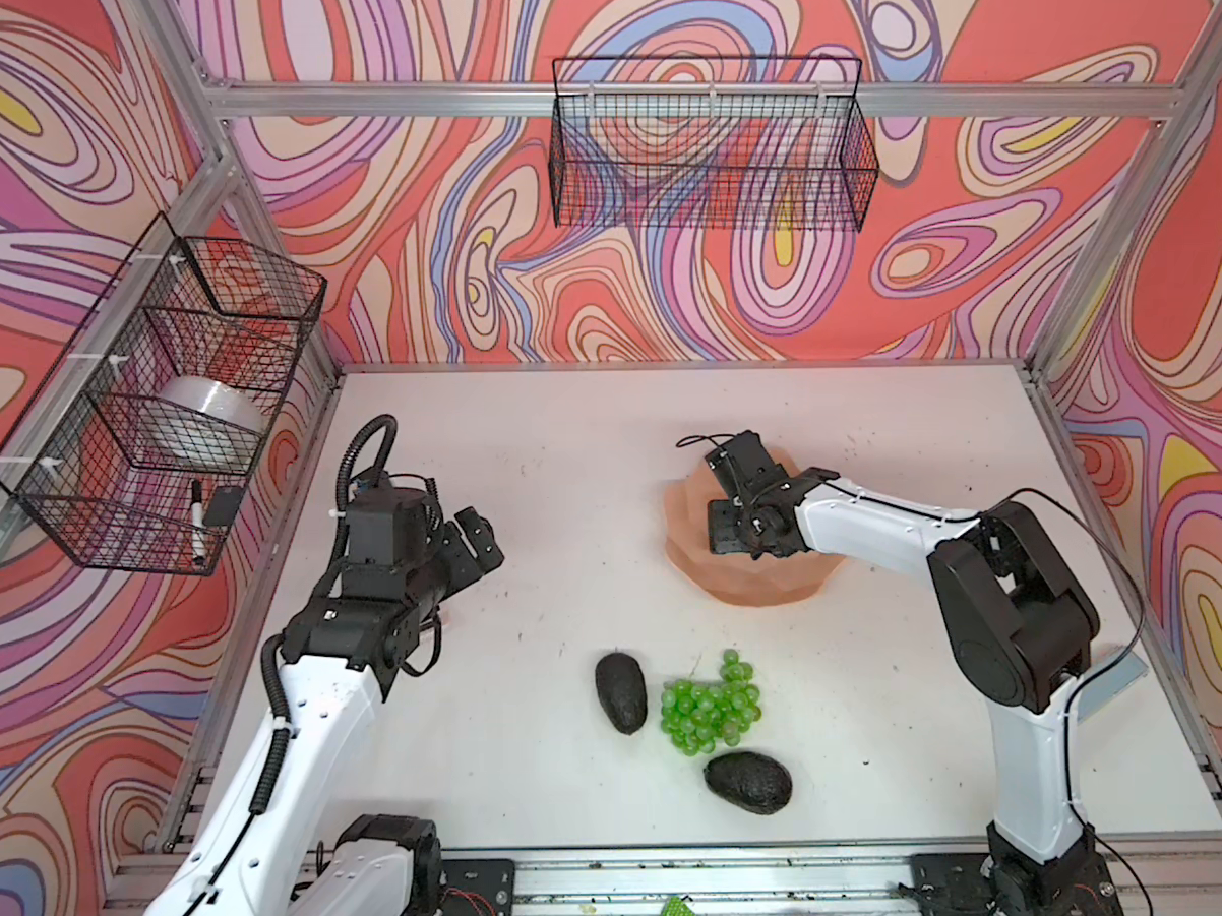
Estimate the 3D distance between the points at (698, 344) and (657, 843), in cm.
75.6
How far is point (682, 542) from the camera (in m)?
0.974
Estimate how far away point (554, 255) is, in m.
1.119
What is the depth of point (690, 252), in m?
1.122
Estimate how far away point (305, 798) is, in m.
0.459
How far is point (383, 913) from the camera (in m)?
0.603
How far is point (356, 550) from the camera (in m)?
0.597
